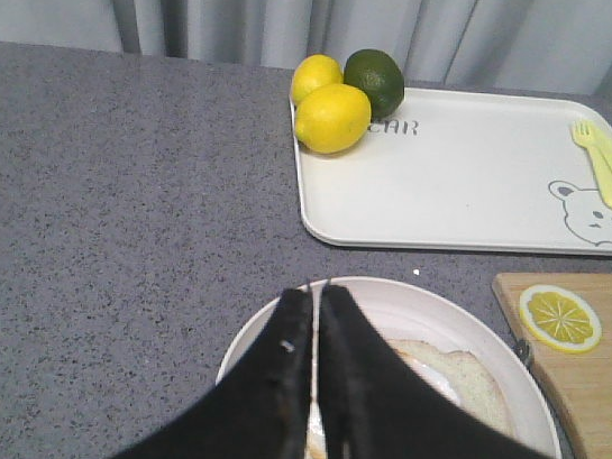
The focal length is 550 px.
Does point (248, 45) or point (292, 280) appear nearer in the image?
point (292, 280)

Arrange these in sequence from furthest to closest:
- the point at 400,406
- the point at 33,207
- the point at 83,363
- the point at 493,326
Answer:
the point at 33,207 → the point at 493,326 → the point at 83,363 → the point at 400,406

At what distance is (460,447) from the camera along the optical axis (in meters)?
0.07

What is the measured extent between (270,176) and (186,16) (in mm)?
277

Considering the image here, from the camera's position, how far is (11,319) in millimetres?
368

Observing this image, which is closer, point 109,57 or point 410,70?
point 109,57

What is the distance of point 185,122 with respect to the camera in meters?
0.55

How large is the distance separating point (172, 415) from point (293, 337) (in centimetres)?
26.3

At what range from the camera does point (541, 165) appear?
1.884ft

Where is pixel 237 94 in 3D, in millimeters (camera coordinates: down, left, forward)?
(-150, 76, 606)

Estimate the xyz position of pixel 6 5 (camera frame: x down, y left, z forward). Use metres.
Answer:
(-0.249, 0.332, 0.606)

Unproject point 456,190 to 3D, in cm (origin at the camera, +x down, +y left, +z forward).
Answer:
(-3.8, -14.4, 52.3)

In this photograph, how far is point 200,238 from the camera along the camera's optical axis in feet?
1.44

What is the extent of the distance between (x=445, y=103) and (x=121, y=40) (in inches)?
15.52

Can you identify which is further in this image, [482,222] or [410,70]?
[410,70]

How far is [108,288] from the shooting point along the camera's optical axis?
394 millimetres

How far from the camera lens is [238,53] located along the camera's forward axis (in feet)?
2.31

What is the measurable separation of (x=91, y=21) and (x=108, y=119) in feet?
0.53

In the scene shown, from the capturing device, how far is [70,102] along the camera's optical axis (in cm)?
55.6

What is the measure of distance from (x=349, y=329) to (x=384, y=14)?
607 mm

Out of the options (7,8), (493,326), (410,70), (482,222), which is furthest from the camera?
(410,70)

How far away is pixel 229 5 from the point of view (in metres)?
0.65

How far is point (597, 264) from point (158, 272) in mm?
364
